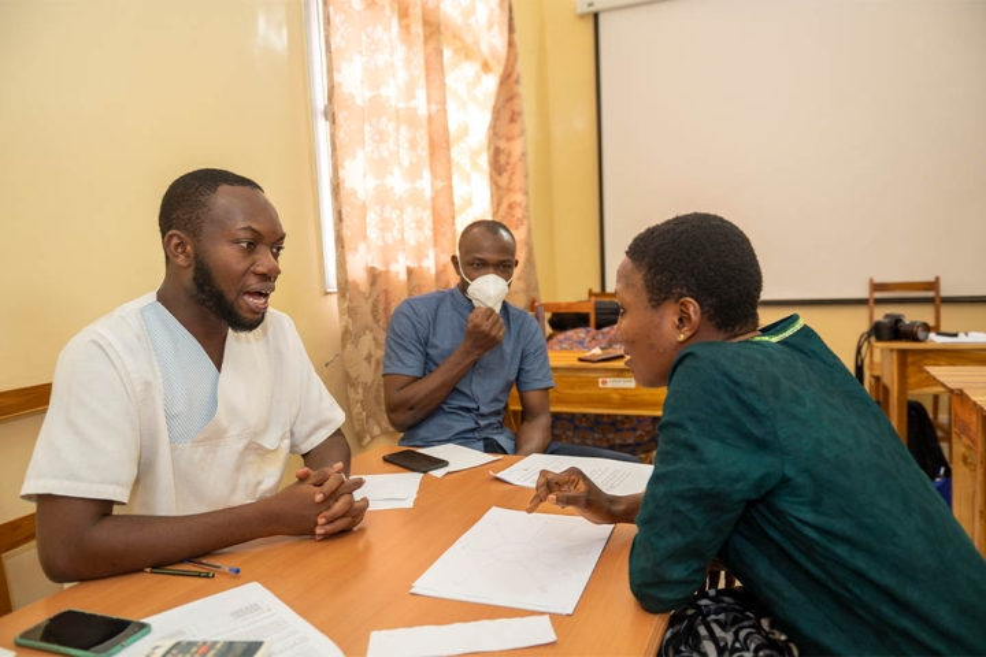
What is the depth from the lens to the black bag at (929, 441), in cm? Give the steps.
Edge pixels: (908, 401), (936, 478)
True size across the line of sight: about 40.9 cm
Size in pixels = sqrt((936 - 908)^2 + (478 - 401)^2) = 82 px
Focal length: about 640 px
Depth = focal length * true size / size in pixels = 640 * 40.9 / 82 = 319.2 cm
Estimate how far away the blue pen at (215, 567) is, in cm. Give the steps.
Edge pixels: (184, 560), (240, 572)
True size across the line of sight: about 9.2 cm
Size in pixels = sqrt((240 - 184)^2 + (572 - 560)^2) = 57 px
Depth = focal length * true size / size in pixels = 640 * 9.2 / 57 = 103.3 cm
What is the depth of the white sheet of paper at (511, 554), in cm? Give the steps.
Edge pixels: (411, 592), (612, 526)
True size across the line of sight: about 33.7 cm
Size in pixels = sqrt((612 - 411)^2 + (592 - 526)^2) = 212 px
Depth = focal length * true size / size in pixels = 640 * 33.7 / 212 = 101.7 cm
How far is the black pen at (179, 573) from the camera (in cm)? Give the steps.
Edge pixels: (145, 569), (215, 575)
True size across the line of sight: about 10.9 cm
Size in pixels = sqrt((215 - 145)^2 + (575 - 569)^2) = 70 px
Depth = focal length * true size / size in pixels = 640 * 10.9 / 70 = 99.7 cm
